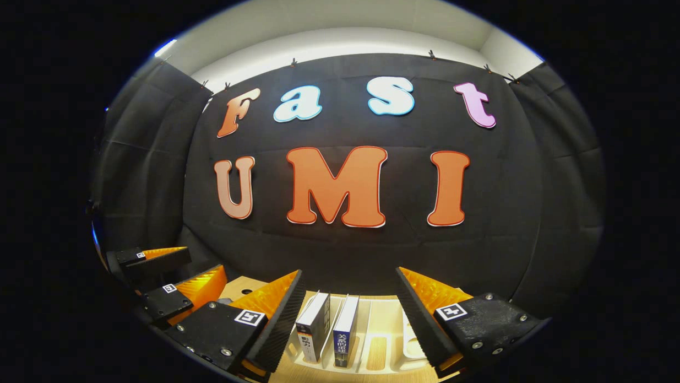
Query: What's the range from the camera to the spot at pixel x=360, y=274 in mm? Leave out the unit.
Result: 623
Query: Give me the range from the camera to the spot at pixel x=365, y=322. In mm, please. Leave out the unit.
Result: 361
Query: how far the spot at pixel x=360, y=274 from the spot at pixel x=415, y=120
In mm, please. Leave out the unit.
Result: 683
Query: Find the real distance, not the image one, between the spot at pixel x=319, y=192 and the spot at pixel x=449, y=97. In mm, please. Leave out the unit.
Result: 652
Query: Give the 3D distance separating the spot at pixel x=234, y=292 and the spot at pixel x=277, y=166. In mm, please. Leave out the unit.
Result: 690
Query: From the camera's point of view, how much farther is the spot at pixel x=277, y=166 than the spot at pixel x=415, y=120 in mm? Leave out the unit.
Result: 128
